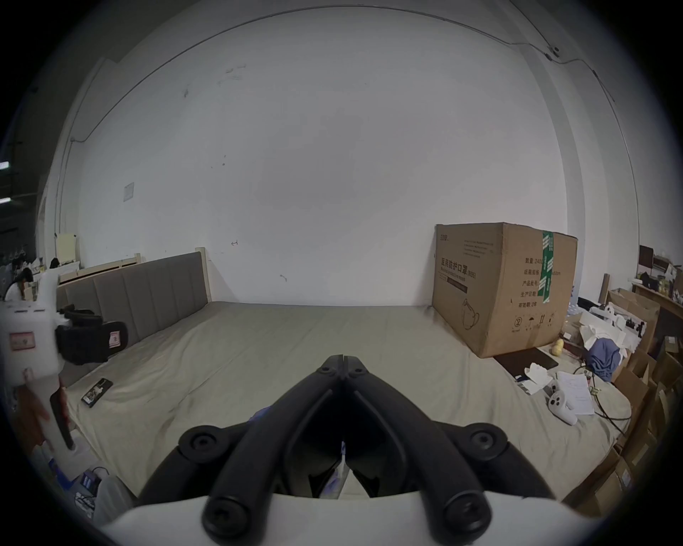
Query: What's the straight distance from pixel x=428, y=155 over to pixel x=227, y=133, in centimetres? A rough figure will do.
Result: 133
Query: Pixel x=231, y=298 to pixel x=302, y=288, how far, in centimetres? A rough figure will do.
Result: 53
Query: Camera-to-pixel x=383, y=186 range, in centimetres? A rough figure will do.
Result: 107
Query: Pixel x=231, y=298: less than 200 cm from camera?
Result: Yes.
Query: How far does pixel x=428, y=155 lie from the point of view of this shot, in centimetres? A rough figure will do.
Result: 101
Query: I'm checking: pixel x=227, y=133 further than 47 cm from the camera?
Result: Yes.
